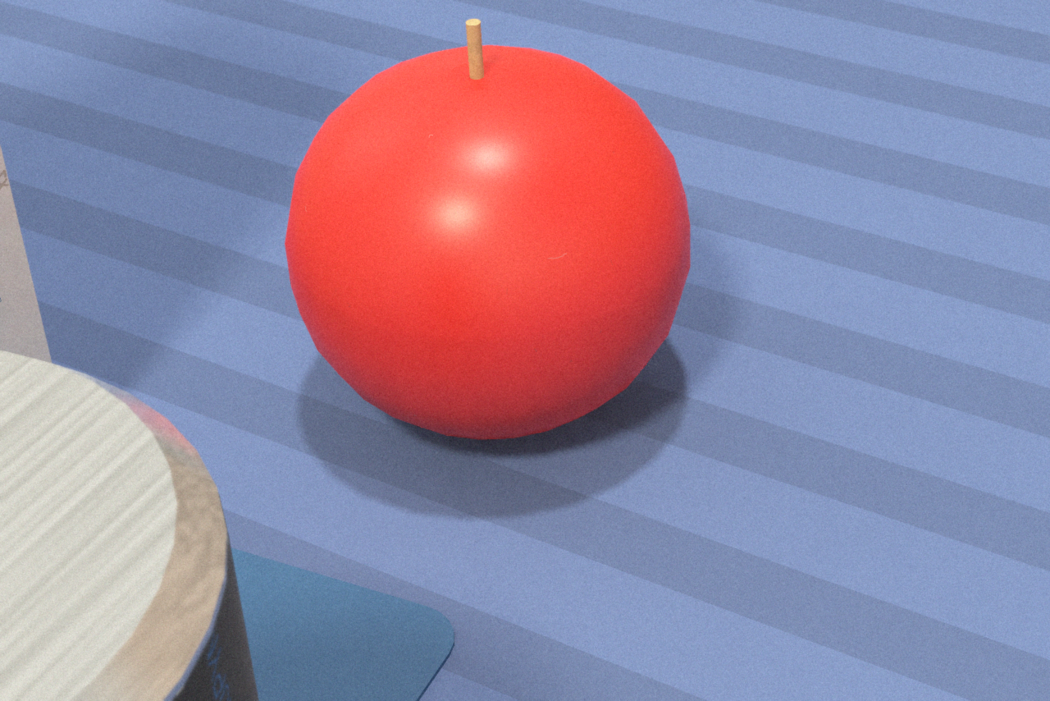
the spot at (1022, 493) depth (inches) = 13.6
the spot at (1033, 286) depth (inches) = 15.6
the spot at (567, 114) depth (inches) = 13.1
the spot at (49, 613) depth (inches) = 6.7
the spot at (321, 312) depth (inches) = 13.3
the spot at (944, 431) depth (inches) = 14.2
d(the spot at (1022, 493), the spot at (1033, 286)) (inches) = 2.6
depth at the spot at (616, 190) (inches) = 12.9
